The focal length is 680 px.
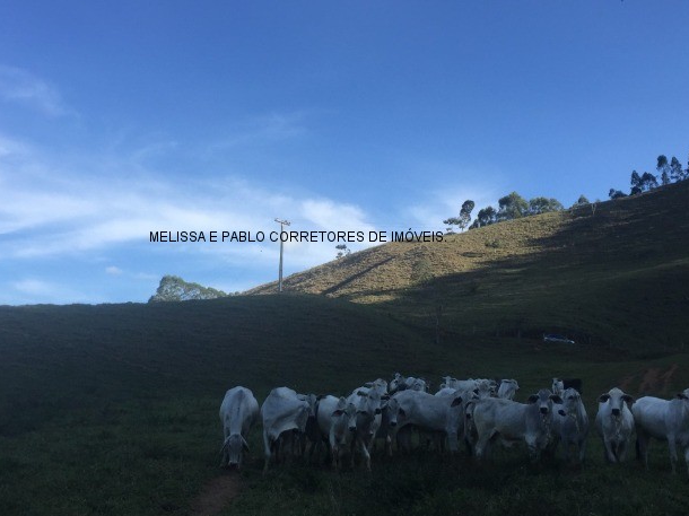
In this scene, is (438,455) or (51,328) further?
(51,328)

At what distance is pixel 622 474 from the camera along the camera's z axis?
40.6ft

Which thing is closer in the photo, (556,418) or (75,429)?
(556,418)

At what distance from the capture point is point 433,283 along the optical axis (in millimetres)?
76720

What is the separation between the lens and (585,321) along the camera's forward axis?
49531 millimetres

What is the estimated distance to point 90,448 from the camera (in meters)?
15.4

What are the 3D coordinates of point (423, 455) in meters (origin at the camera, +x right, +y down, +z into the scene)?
(1.72, 4.36, 15.12)

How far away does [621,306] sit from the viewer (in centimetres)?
5451

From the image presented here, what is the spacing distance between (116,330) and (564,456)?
2867 cm

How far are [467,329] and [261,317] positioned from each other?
14.5 meters

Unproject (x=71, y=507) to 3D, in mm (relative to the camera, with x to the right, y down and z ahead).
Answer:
(-4365, 4000, 10630)

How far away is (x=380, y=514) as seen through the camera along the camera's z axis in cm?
914

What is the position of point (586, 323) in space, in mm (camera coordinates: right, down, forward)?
(16950, 4624, 48990)

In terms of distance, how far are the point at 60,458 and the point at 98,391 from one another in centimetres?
1222

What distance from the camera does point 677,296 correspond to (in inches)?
2231

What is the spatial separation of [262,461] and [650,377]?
21.2 metres

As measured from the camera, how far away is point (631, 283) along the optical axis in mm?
59656

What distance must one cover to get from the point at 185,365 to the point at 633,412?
74.6ft

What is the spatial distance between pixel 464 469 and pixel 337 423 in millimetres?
3344

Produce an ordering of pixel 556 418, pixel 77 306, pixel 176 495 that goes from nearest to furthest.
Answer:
pixel 176 495 < pixel 556 418 < pixel 77 306

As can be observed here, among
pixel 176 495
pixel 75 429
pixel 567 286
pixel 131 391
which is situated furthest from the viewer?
pixel 567 286

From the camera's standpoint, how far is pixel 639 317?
5237cm

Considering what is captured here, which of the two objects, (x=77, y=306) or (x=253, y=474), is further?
(x=77, y=306)
